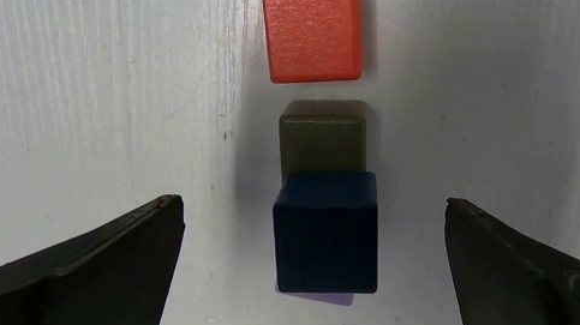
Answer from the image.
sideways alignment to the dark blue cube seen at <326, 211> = Right 0.005 metres.
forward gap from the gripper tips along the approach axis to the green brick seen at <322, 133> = 0.023 metres.
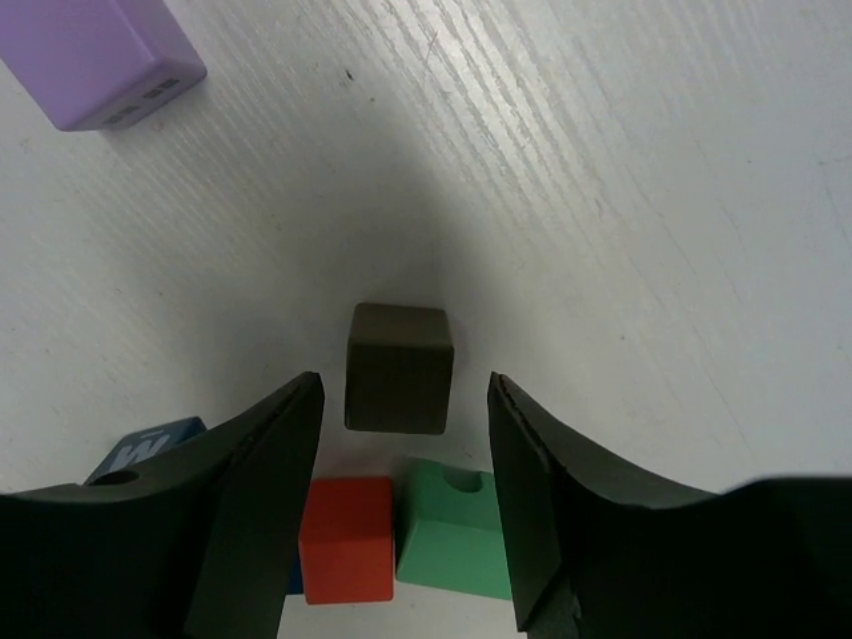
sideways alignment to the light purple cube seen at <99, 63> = Left 0.063 metres.
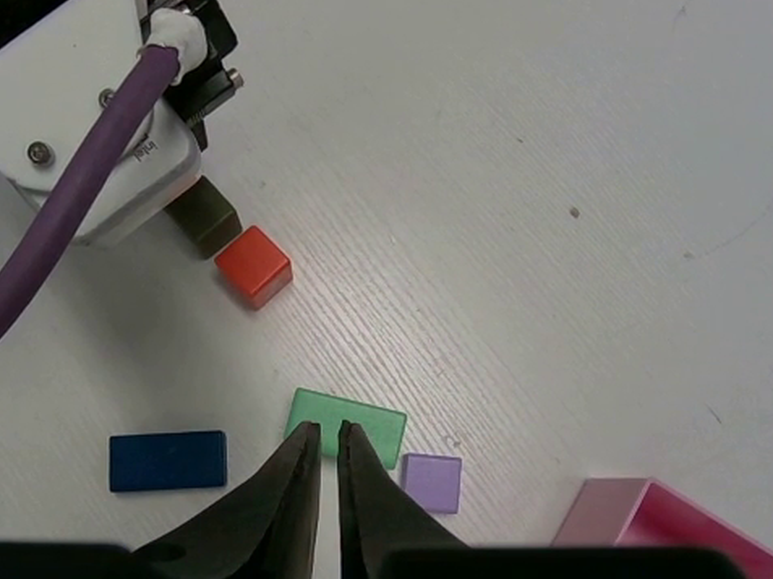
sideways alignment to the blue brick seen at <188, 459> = Left 0.083 metres.
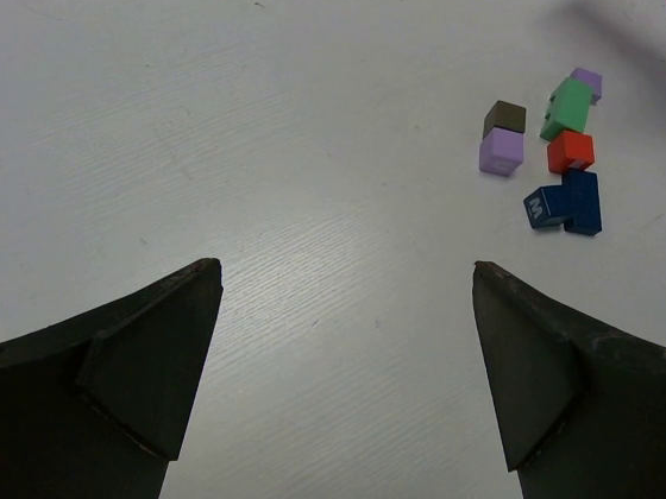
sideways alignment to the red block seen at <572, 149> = Right 0.198 metres.
